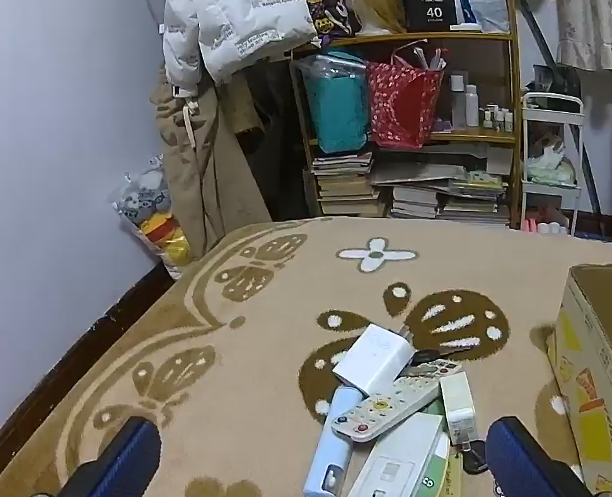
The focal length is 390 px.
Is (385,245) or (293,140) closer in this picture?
(385,245)

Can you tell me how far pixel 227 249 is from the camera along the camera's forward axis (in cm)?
70.0

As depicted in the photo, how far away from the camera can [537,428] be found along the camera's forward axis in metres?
0.274

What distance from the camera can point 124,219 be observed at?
1.242 m

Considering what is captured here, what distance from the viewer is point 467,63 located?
1.127m

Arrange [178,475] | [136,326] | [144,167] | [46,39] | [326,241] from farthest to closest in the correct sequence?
[144,167] > [46,39] > [326,241] > [136,326] > [178,475]

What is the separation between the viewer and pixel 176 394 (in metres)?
0.392

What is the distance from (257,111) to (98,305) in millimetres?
855

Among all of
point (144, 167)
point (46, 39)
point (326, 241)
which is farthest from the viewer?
point (144, 167)

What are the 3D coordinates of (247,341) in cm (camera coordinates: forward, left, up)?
(44.5, 6.9, -10.7)

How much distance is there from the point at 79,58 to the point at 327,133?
896 mm

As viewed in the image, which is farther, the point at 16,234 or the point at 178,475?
the point at 16,234

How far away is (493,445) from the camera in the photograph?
0.289ft

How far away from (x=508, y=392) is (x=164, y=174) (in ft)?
4.019

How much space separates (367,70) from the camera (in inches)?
40.98

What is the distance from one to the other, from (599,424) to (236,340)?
1.281 ft

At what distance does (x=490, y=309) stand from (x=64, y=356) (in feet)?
4.034

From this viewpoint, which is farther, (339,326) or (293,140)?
(293,140)

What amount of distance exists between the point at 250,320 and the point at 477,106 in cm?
105.4

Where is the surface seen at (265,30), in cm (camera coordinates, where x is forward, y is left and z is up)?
(81.6, 10.0, 52.1)

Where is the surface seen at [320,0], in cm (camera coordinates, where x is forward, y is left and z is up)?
(99.1, -3.3, 74.8)

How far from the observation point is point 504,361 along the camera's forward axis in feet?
1.140

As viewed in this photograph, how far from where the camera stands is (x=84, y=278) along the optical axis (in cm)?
114.6
